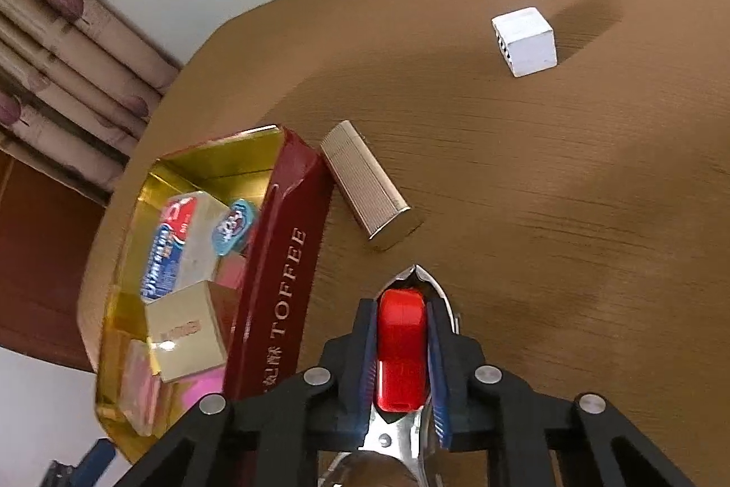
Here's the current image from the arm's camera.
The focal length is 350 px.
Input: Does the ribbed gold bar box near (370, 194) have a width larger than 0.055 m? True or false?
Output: False
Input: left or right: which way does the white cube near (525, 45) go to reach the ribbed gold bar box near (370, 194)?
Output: Left
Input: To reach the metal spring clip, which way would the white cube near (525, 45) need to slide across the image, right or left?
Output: Left
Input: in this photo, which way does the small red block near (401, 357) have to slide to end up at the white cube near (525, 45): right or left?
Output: Right
